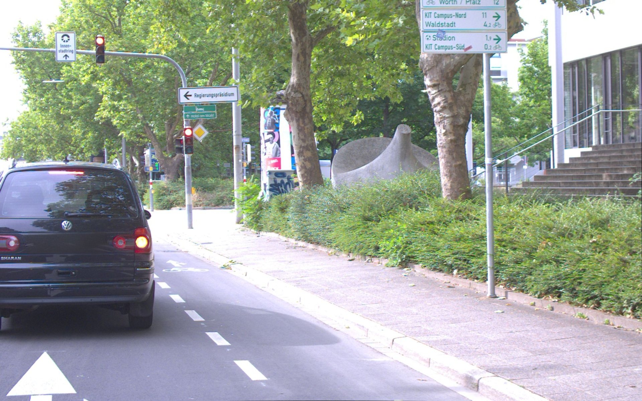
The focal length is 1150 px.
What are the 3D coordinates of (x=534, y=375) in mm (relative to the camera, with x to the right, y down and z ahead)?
(1615, 1331, 8575)

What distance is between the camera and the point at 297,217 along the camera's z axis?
944 inches

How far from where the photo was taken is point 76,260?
10.7 metres

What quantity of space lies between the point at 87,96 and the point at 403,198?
56641 mm

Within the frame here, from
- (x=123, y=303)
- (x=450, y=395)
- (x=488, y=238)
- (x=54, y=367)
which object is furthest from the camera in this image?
(x=488, y=238)

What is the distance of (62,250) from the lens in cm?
1076

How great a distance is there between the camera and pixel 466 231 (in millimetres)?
15307

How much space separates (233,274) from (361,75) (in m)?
10.3

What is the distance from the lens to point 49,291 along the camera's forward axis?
10.4 meters

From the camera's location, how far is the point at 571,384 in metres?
8.13

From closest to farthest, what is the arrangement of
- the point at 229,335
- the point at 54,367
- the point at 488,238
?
the point at 54,367 → the point at 229,335 → the point at 488,238

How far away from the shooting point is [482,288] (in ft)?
45.6

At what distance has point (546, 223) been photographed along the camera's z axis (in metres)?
13.2

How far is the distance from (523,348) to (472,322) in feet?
5.14

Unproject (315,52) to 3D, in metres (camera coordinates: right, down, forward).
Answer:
(-0.09, -3.29, 26.33)

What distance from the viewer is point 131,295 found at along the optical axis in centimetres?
1091

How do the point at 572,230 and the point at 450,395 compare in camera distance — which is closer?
the point at 450,395

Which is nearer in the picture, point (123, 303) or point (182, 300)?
point (123, 303)

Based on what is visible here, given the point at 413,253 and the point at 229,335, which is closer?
the point at 229,335

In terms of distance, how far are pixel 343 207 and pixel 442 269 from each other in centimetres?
552

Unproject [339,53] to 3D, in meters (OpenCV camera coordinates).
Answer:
(0.51, -3.60, 29.00)

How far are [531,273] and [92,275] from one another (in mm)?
4858

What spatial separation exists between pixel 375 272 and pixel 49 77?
65.7m
